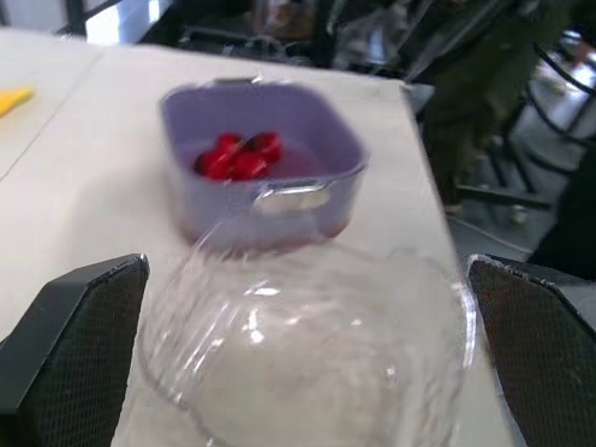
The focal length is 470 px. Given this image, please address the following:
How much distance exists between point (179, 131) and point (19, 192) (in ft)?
0.47

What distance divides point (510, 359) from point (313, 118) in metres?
0.37

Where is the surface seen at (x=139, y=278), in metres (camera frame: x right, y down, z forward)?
(-0.031, 0.011, 0.092)

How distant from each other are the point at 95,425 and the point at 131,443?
0.664 ft

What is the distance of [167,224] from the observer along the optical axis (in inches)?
14.63

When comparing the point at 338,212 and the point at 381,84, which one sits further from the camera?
the point at 381,84

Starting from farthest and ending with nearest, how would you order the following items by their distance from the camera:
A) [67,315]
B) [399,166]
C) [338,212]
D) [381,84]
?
[381,84] → [399,166] → [338,212] → [67,315]

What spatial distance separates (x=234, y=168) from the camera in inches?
15.53

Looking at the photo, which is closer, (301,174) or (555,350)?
(555,350)

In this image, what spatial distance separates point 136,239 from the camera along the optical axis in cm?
35.3

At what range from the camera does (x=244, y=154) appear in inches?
15.98

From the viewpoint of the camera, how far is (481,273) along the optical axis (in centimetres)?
9.8

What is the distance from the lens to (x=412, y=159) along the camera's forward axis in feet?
1.71

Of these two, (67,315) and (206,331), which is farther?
(206,331)

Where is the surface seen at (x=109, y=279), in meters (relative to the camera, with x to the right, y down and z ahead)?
(-0.032, 0.009, 0.078)

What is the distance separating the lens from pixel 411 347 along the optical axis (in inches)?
12.91

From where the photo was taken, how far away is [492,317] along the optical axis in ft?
0.31

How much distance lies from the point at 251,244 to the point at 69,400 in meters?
0.29

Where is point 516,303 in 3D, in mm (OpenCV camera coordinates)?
(38, 14, 85)

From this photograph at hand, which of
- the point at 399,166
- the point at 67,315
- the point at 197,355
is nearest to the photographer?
the point at 67,315

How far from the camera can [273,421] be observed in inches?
10.60

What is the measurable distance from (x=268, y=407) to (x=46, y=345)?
0.24m
